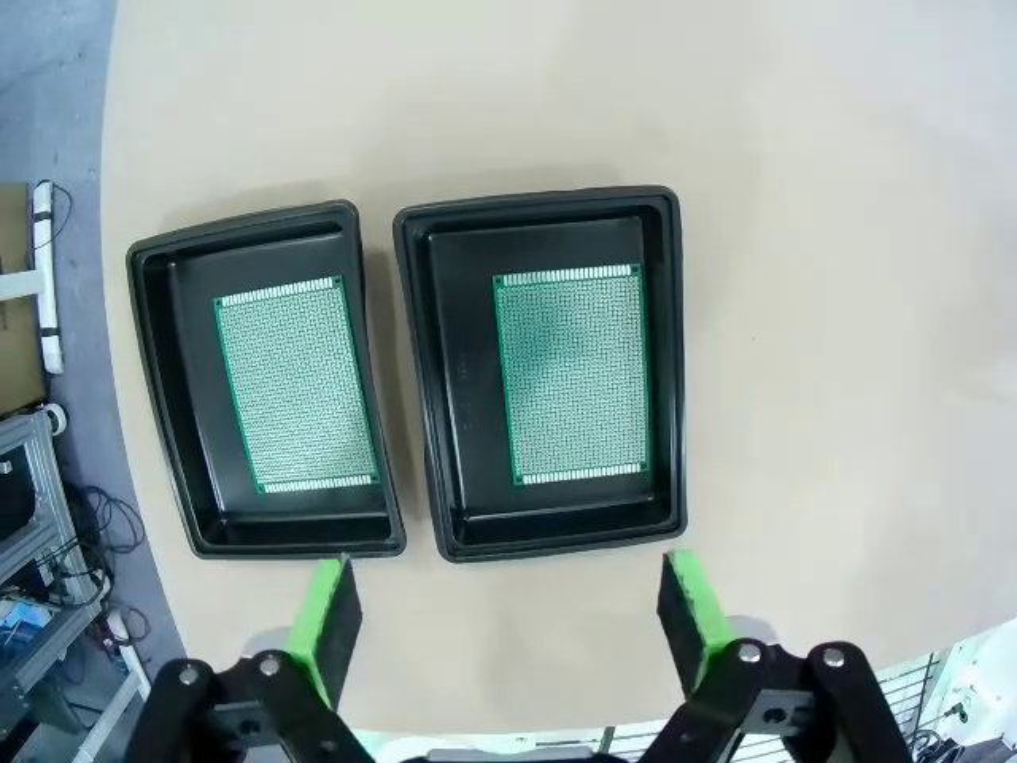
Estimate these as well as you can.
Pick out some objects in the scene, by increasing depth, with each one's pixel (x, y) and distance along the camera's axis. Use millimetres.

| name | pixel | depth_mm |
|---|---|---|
| black plastic tray | [175, 277] | 284 |
| black plastic tray | [450, 253] | 294 |
| green perforated circuit board | [572, 340] | 307 |
| green perforated circuit board | [294, 375] | 307 |

